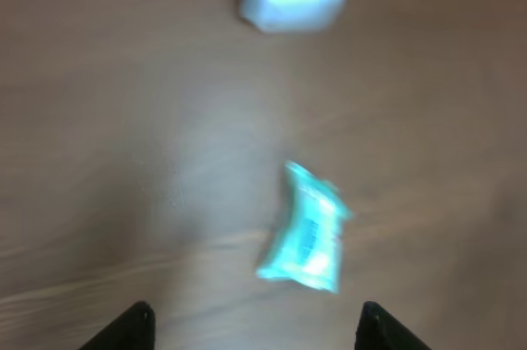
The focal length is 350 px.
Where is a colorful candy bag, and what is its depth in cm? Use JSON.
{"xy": [304, 259], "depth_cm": 38.5}
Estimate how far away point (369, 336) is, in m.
0.075
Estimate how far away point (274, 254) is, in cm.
39.8
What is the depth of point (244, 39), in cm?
40.9
